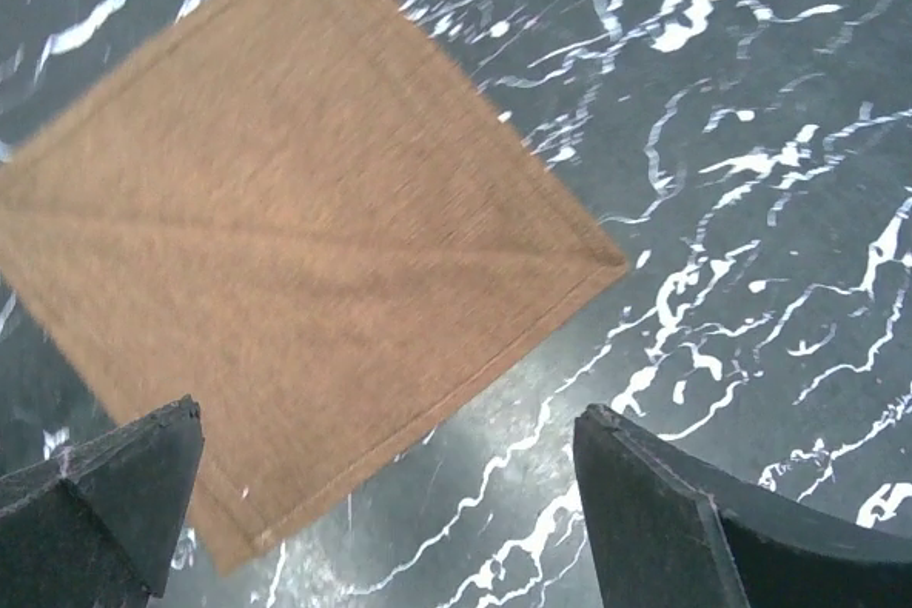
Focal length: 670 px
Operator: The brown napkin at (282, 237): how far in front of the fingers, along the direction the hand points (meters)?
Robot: 0.173 m
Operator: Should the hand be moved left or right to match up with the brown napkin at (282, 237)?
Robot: left
